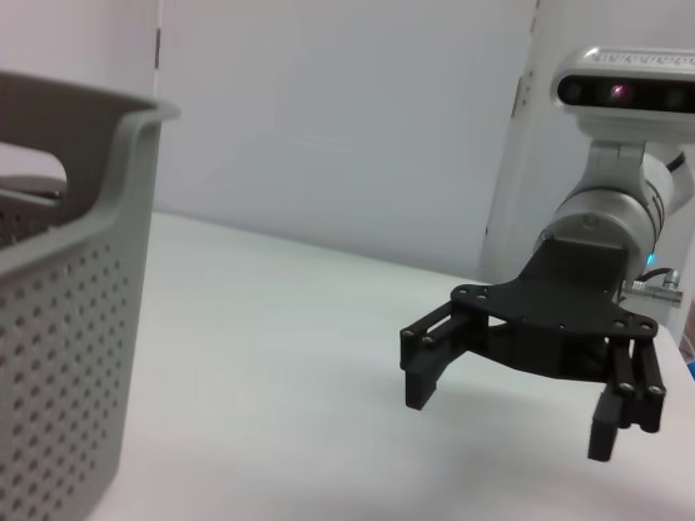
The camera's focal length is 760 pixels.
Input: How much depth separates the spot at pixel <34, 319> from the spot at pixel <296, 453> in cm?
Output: 18.5
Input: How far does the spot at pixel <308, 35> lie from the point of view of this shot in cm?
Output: 82.6
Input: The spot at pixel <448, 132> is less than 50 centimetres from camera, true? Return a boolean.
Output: false
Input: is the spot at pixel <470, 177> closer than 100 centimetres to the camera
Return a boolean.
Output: true
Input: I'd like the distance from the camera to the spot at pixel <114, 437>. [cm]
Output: 36.0
